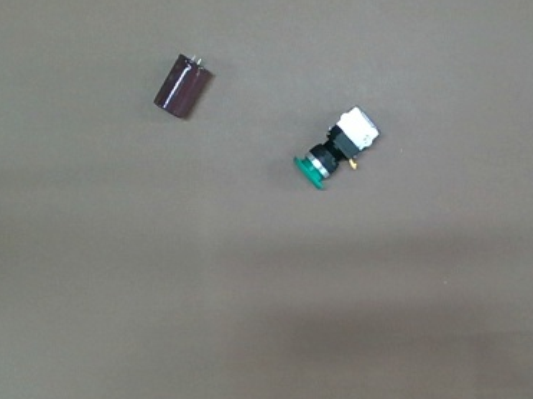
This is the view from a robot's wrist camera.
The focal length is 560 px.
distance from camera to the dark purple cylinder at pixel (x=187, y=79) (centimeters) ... 49.6
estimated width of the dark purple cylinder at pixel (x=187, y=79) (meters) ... 0.033
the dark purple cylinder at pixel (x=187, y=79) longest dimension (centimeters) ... 5.3
